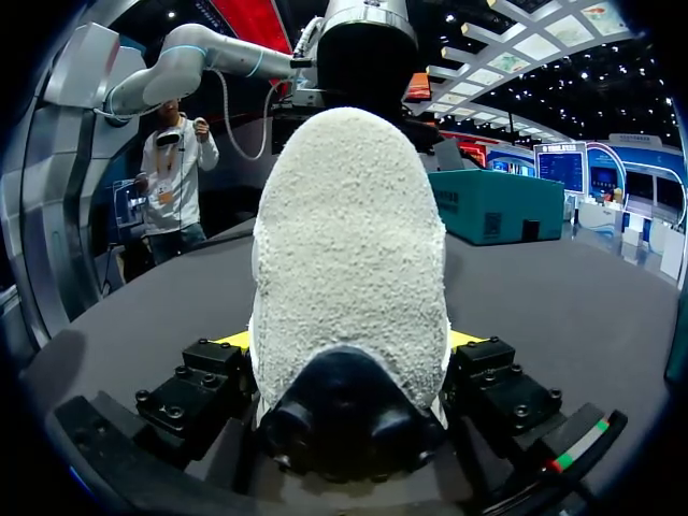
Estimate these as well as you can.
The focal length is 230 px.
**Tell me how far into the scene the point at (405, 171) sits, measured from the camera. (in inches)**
I'd say 2.6 inches.

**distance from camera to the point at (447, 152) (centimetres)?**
Estimated at 79.1 centimetres.

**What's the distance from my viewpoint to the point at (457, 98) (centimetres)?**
It's roughly 540.1 centimetres from the lens.

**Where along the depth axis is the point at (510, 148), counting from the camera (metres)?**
About 5.307 metres from the camera.

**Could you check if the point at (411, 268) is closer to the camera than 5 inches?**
Yes.

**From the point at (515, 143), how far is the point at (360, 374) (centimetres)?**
Roughly 831.4 centimetres.

